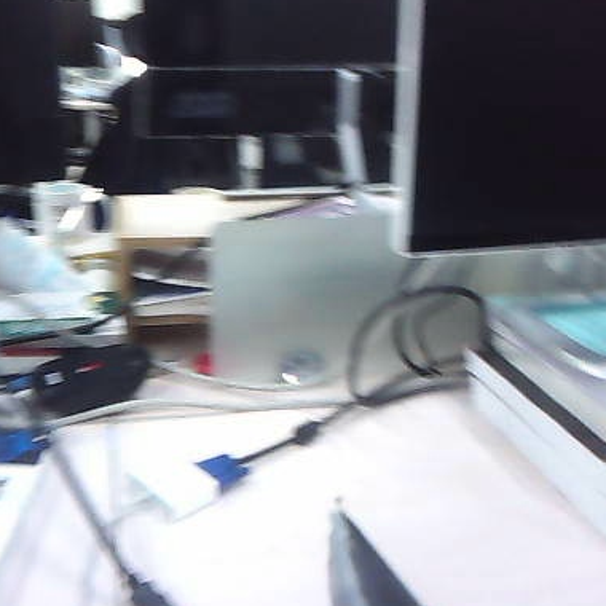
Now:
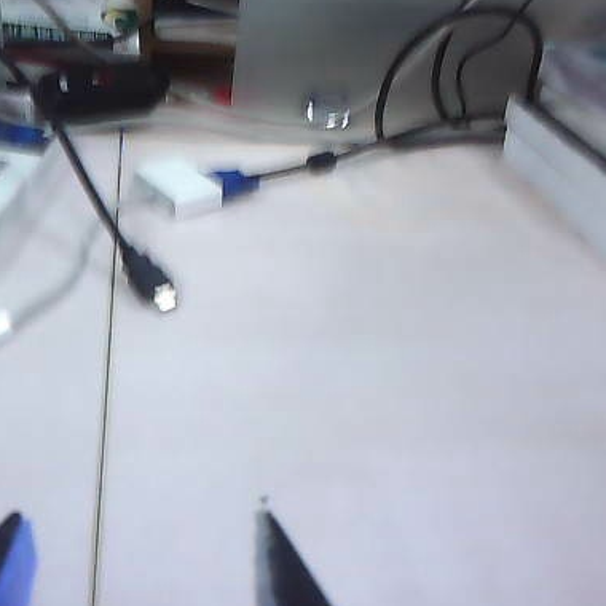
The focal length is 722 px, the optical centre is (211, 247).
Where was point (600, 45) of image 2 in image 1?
[538, 300]
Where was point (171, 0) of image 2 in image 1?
[146, 282]
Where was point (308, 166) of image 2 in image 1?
[294, 439]
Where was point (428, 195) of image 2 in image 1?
[411, 459]
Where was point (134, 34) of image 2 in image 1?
[115, 317]
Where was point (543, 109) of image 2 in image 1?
[500, 357]
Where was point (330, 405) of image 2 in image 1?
out of view
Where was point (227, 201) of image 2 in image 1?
[221, 494]
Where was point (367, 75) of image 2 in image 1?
[335, 339]
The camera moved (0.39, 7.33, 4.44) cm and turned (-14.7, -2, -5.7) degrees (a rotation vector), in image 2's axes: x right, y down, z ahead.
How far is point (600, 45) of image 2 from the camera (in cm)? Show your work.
In image 1: (538, 300)
Lens distortion: small
Corrected for the turn = (538, 300) rotated by (14.7, 2, 5.7) degrees = (574, 148)
Disparity in y = 148 - 45 = 103 px
Pixels from centre = 148 - 247 = -99 px
Depth = (focal length * move down - pixels from centre * move ahead) / disparity = (722 * 7.33 - (-99) * 4.44) / 103 = (5292.26 - (-439.56)) / 103 = 5731.82 / 103 = 55.6 cm
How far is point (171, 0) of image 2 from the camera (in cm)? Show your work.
In image 1: (146, 282)
Lens distortion: small
Corrected for the turn = (146, 282) rotated by (14.7, 2, 5.7) degrees = (176, 89)
Disparity in y = 89 - 0 = 89 px
Pixels from centre = 89 - 247 = -158 px
Depth = (focal length * move down - pixels from centre * move ahead) / disparity = (722 * 7.33 - (-158) * 4.44) / 89 = (5292.26 - (-701.52)) / 89 = 5993.78 / 89 = 67.3 cm
